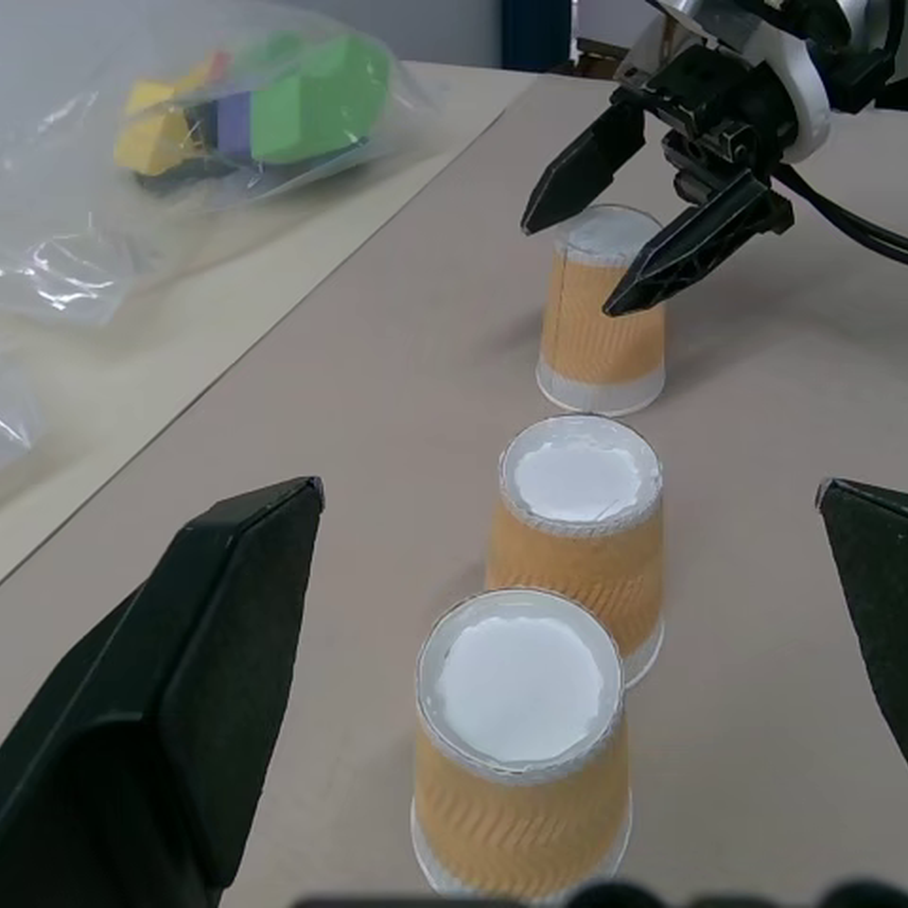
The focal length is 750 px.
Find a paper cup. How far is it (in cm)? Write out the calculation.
Pixel: (521, 812)
Endpoints: (417, 745), (625, 745)
Size in pixels = 625 - 417 = 208 px
Physical size ≈ 5.1 cm
Distance from the camera = focal length × physical size / size in pixels = 750 × 5.1 / 208 = 18.4 cm
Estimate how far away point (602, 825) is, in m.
0.194
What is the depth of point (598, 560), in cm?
22.6
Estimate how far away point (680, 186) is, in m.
0.349
